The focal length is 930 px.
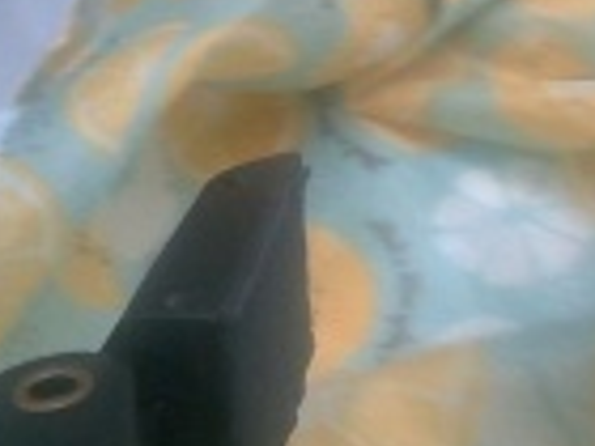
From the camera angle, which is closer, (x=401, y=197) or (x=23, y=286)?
(x=23, y=286)

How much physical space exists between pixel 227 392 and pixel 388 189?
0.559 feet

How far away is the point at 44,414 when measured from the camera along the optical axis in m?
0.069

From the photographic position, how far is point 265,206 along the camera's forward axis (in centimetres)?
9.3

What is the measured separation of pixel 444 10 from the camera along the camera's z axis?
0.236m

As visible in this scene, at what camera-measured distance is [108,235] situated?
22.5 centimetres

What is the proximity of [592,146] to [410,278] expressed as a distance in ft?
0.187

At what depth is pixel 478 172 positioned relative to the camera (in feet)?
0.778

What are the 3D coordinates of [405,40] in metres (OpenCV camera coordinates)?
(0.029, -0.048, 0.238)

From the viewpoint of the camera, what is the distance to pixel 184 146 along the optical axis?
23.3cm

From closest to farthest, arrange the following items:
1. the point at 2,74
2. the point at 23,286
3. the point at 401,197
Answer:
the point at 23,286, the point at 401,197, the point at 2,74

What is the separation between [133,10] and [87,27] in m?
0.015

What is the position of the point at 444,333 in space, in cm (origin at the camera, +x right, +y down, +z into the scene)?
(3.5, 2.6, 21.7)

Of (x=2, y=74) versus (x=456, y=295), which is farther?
(x=2, y=74)

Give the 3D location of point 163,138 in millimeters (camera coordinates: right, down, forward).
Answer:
(-31, -21, 230)

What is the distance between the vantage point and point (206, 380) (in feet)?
0.247

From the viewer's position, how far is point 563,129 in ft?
0.746

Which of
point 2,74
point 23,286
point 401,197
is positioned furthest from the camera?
point 2,74

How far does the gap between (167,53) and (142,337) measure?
142mm

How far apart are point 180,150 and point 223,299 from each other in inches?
6.29

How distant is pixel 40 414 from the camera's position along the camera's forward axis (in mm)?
69
